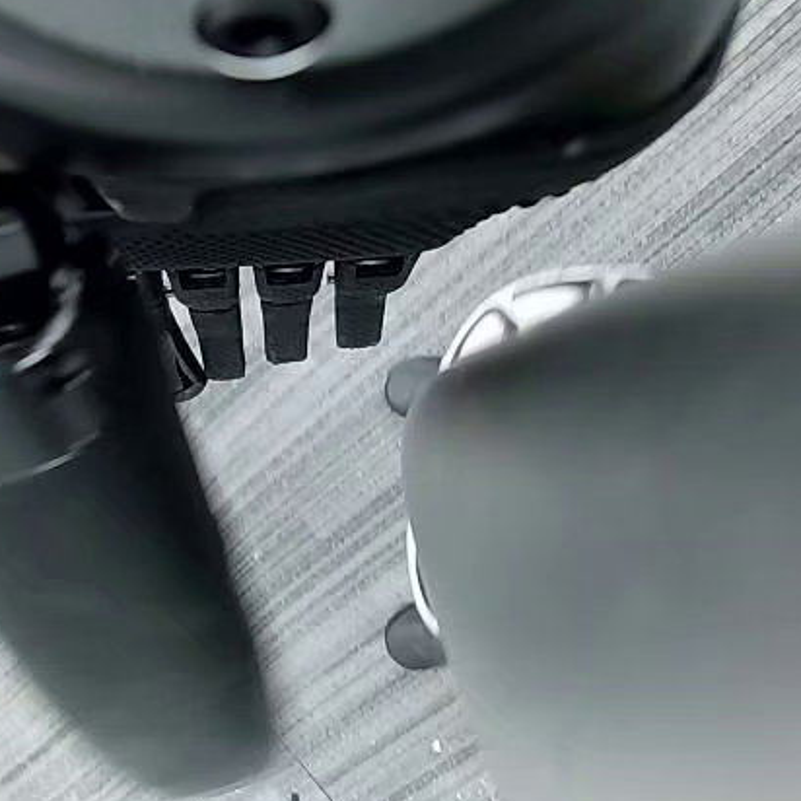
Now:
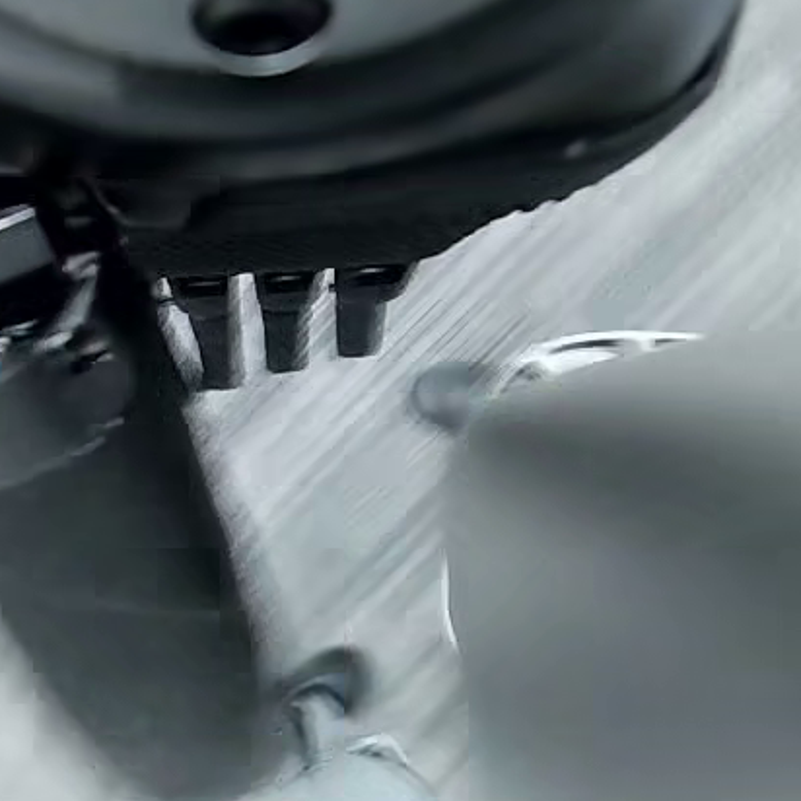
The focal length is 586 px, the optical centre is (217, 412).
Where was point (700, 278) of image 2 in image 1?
hidden
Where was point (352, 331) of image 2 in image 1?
on the gripper
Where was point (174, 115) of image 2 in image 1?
on the gripper
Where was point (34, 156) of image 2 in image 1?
on the gripper
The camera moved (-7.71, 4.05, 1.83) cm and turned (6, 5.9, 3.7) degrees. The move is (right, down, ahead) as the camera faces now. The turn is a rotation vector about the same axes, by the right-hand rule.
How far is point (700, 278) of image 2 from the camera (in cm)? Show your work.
In image 1: hidden, so can't triangulate
Estimated depth ≈ 51.7 cm
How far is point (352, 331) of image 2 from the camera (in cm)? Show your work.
In image 1: it moves with the camera, so can't triangulate
Estimated depth ≈ 15.1 cm
